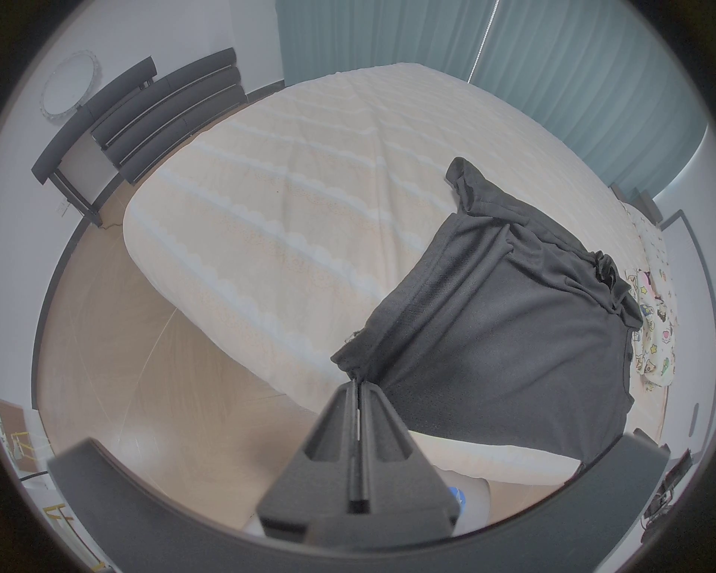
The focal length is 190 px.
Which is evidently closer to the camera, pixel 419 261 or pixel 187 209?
pixel 419 261

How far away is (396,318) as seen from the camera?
0.467ft

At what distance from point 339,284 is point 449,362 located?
11.6cm

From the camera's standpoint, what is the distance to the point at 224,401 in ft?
1.488

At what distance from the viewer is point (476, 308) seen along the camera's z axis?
6.21 inches

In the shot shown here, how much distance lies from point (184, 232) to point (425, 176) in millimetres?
314

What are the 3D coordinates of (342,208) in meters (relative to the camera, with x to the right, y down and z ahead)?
(-0.016, -0.083, 0.199)

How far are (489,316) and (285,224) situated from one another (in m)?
0.217

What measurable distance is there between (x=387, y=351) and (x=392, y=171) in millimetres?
221

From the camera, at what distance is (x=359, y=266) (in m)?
0.177

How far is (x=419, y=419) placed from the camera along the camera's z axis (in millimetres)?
132

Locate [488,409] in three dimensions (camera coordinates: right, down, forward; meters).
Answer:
(0.117, 0.110, 0.133)

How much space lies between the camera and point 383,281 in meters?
0.173

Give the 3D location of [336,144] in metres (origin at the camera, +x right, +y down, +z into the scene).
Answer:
(-0.031, -0.208, 0.246)

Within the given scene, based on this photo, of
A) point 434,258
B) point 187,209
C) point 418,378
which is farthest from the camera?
point 187,209

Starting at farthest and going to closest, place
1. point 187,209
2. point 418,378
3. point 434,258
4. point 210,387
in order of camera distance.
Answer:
1. point 210,387
2. point 187,209
3. point 434,258
4. point 418,378

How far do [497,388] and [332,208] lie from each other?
0.788 feet

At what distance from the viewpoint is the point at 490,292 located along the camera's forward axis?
165 mm

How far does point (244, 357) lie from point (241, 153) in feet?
0.940

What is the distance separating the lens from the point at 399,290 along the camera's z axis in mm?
154

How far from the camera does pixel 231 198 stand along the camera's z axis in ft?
0.645

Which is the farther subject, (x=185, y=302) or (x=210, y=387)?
(x=210, y=387)

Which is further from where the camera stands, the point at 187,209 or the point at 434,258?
the point at 187,209
